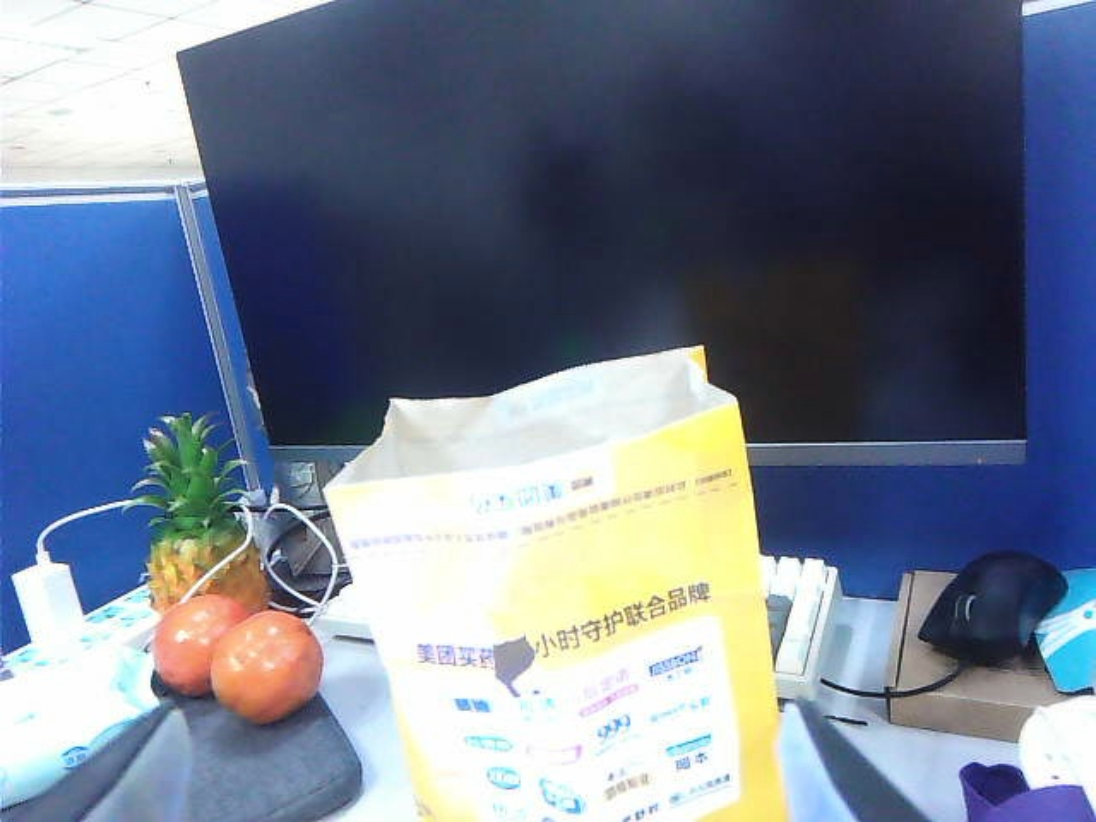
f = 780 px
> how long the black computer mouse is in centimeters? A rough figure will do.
9
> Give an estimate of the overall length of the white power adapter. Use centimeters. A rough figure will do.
8
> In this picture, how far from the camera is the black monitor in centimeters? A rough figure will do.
60
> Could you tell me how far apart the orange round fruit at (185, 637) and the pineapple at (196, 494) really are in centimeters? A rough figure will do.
15
